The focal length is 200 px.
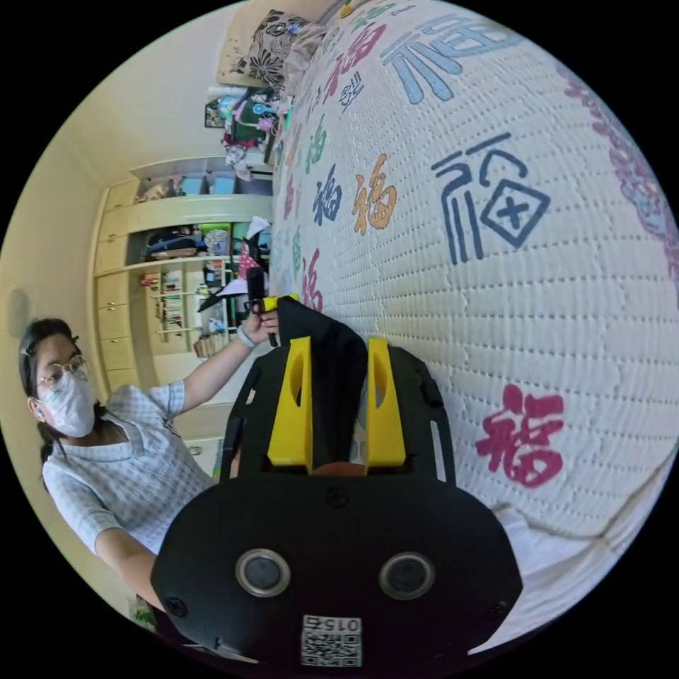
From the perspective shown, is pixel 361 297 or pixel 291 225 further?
pixel 291 225

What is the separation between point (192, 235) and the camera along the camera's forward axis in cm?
184.0

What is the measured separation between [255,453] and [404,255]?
0.134m

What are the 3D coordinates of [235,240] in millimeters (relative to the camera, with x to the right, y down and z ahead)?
(-1271, -1263, 2049)

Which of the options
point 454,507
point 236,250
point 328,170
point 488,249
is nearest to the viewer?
point 454,507

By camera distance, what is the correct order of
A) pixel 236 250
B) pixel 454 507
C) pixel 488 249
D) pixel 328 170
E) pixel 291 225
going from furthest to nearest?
pixel 236 250 > pixel 291 225 > pixel 328 170 > pixel 488 249 > pixel 454 507

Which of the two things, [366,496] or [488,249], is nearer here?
[366,496]

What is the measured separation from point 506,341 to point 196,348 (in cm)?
289.0

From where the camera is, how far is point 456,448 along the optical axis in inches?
3.69

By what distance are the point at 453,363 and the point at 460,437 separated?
0.139ft

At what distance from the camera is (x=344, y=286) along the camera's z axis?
198 mm

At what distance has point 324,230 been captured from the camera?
225 mm

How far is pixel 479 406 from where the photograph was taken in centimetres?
8.1

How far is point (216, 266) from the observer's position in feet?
6.802

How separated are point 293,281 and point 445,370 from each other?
38.8cm

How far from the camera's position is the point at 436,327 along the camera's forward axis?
0.343ft

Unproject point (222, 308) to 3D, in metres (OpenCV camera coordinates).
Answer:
(-1.529, -0.465, 2.307)

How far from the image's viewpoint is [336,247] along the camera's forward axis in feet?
0.670

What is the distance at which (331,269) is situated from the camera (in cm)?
21.9

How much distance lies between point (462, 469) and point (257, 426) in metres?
0.112

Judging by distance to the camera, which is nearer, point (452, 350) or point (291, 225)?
point (452, 350)

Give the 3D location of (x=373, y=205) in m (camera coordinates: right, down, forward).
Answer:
(0.027, -0.112, 0.137)

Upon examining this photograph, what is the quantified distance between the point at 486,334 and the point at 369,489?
0.080 meters
